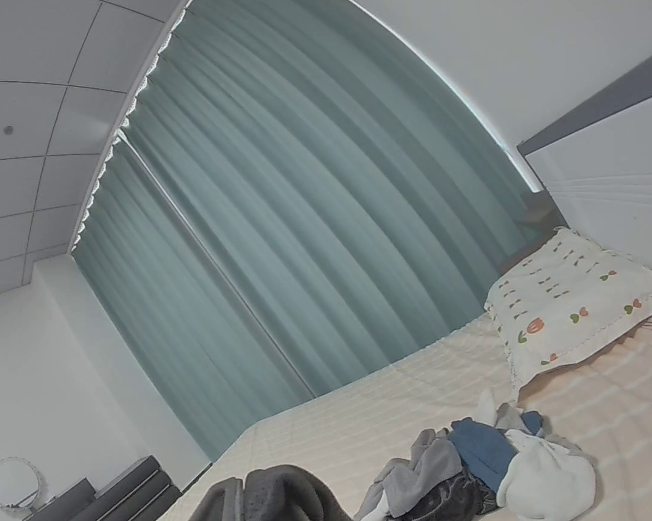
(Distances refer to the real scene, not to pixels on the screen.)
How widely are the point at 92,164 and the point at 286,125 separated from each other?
1804 millimetres

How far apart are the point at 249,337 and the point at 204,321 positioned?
41.6 cm

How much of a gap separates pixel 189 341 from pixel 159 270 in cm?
65.4

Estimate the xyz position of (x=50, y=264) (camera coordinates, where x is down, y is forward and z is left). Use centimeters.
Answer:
(-8.8, 249.8, 288.5)

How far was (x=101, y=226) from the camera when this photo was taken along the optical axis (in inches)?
97.32

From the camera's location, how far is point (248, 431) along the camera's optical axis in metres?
1.73

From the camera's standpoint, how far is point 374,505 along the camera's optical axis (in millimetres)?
505

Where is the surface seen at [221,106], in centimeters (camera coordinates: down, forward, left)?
(-99.7, 183.6, 60.5)

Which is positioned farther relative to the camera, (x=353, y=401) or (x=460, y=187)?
(x=460, y=187)

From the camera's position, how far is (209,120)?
188.4 cm

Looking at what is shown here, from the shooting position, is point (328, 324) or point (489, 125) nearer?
point (489, 125)

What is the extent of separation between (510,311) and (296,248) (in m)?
1.23

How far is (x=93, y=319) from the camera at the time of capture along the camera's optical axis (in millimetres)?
2557

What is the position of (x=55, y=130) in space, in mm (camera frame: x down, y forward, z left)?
(-1053, 1647, 1825)

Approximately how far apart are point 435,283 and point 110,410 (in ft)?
9.89

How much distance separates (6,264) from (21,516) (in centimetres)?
243.0

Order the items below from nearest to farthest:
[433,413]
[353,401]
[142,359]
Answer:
[433,413]
[353,401]
[142,359]

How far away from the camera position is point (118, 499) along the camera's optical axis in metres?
1.74

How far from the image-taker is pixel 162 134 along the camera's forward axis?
202.3 cm

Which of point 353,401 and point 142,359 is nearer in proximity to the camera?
point 353,401

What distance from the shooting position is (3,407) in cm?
160.0

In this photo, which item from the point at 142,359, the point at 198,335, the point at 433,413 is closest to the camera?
the point at 433,413

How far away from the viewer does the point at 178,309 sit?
2323mm
